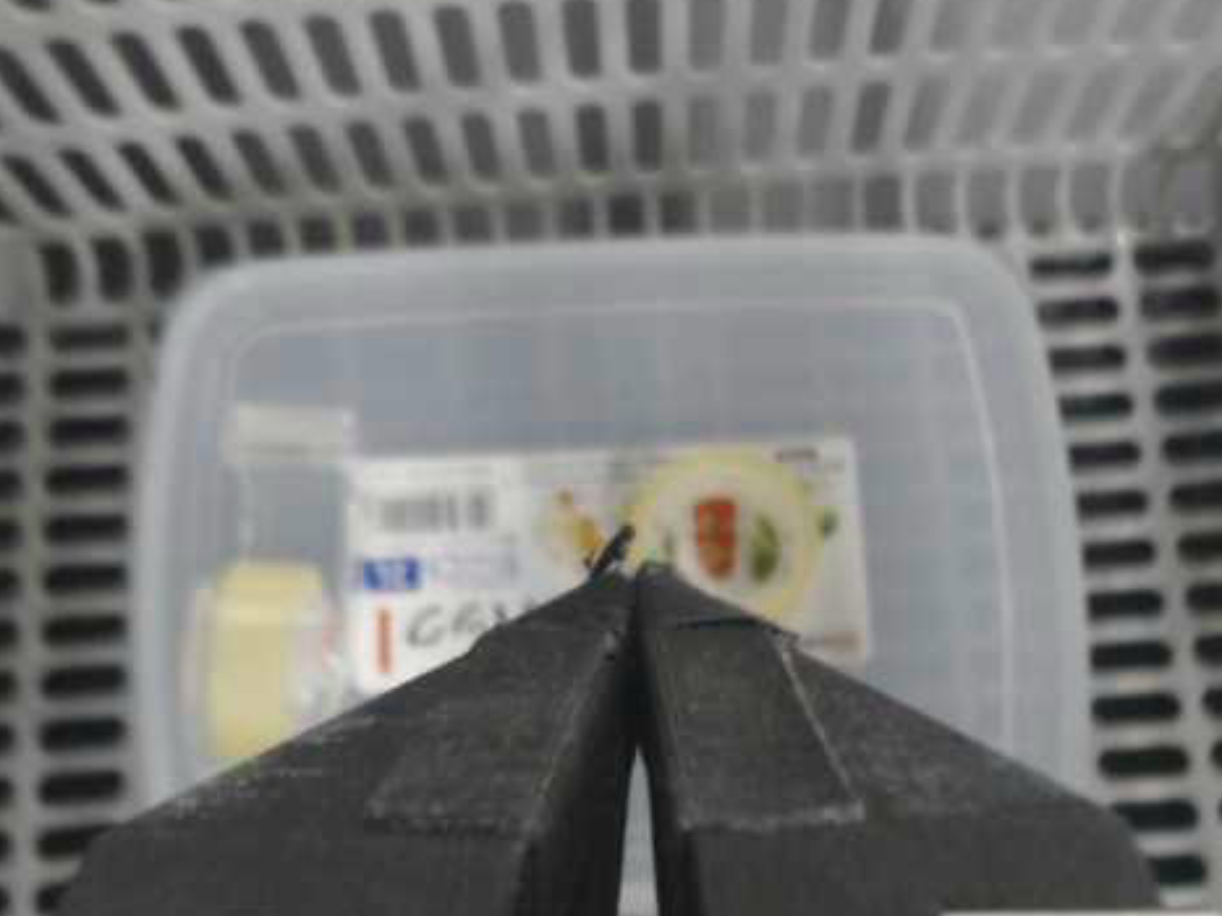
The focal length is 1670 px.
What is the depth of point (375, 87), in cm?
43.5
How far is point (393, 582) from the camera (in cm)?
37.3
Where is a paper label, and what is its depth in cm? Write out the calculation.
Location: (464, 540)
Endpoints: (351, 576), (861, 552)
Size in pixels = sqrt((861 - 351)**2 + (576 - 552)**2) = 511 px
Real size ~ 11.4 cm
Distance from the camera = focal length * real size / size in pixels = 1670 * 11.4 / 511 = 37.3 cm
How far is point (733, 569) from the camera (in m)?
0.373
